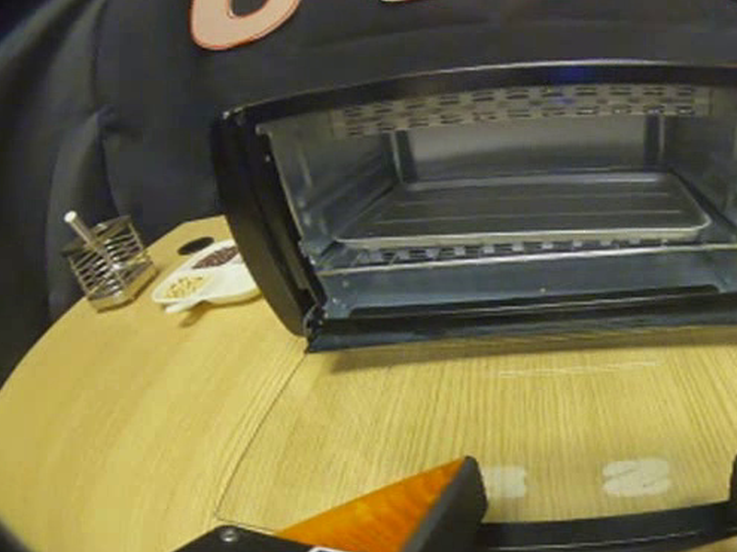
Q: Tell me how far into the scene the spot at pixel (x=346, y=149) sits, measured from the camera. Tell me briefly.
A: The camera is separated from the spot at pixel (x=346, y=149) by 37.3 centimeters.
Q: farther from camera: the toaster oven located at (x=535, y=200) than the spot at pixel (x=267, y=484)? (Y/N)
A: Y
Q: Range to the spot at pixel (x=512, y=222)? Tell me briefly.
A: From the viewpoint of this photo, the spot at pixel (x=512, y=222) is 32.0 centimeters away.
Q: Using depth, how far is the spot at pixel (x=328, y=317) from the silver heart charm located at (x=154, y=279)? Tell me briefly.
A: This image doesn't seem to have a silver heart charm in it.
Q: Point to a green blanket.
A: No green blanket in view, so I can't say.
